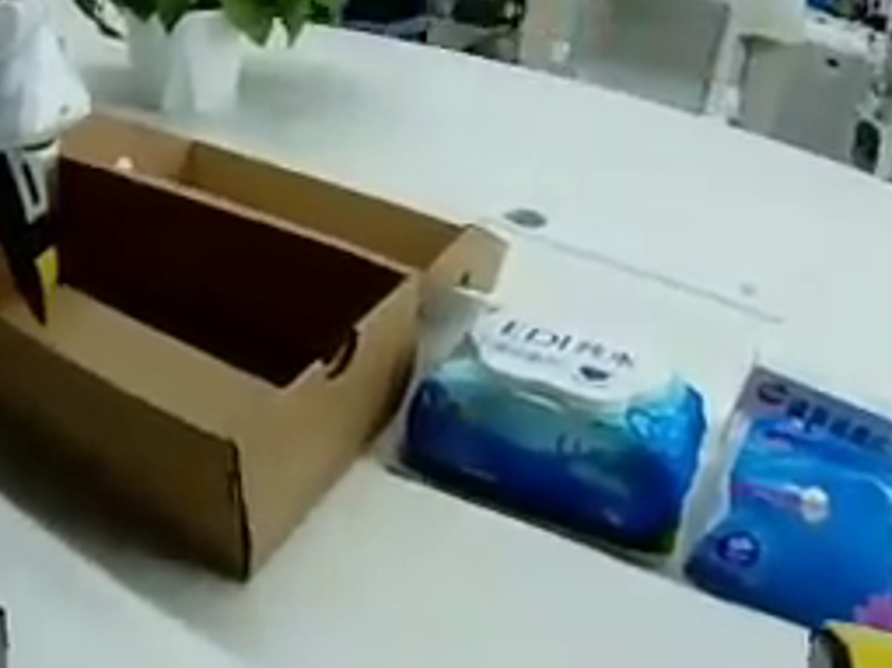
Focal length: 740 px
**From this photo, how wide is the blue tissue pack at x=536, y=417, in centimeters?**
About 9.7 centimeters across.

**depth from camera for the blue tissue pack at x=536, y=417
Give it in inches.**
Approximately 13.8 inches.

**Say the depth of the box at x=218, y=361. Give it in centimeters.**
44.4 centimeters.

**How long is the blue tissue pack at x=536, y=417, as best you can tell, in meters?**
0.144 meters.

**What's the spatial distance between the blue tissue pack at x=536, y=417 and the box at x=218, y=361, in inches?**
Just about 8.0 inches.

